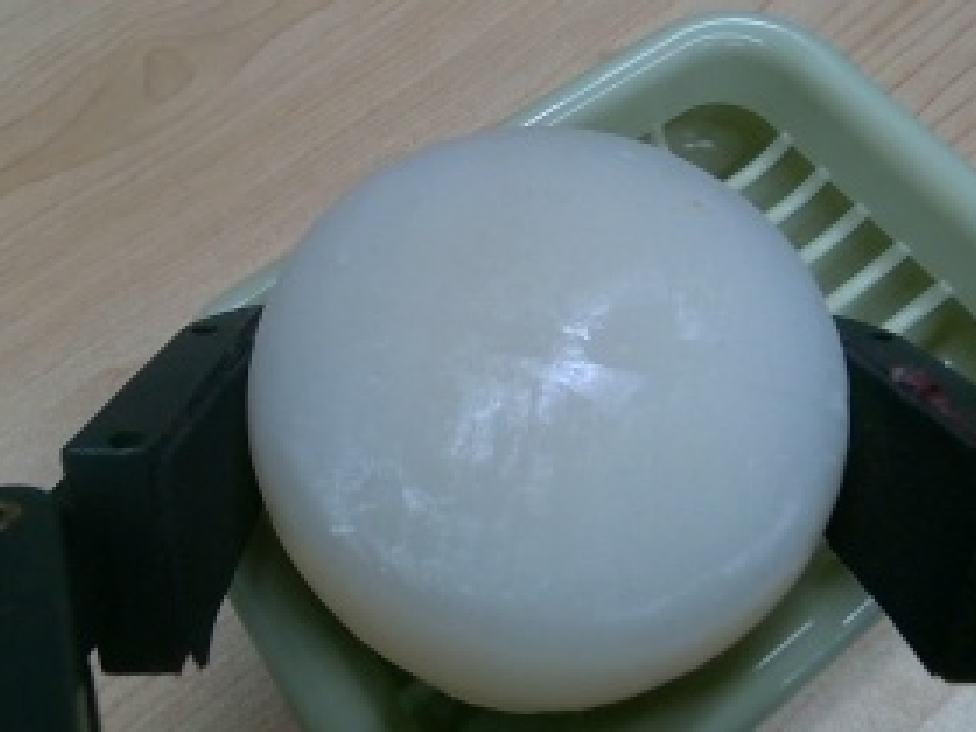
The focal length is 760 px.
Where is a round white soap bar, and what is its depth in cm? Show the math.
Position in the image: (550, 373)
Opposite edges: (338, 204), (754, 620)
Apparent span = √((754 − 338)² + (620 − 204)²) = 588 px
Actual span ≈ 5.5 cm
Distance from the camera = focal length × actual span / apparent span = 760 × 5.5 / 588 = 7.1 cm
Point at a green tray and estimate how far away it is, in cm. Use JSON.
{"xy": [935, 264], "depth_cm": 11.6}
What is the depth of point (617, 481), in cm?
6.3
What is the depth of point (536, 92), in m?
0.161
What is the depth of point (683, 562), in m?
0.062
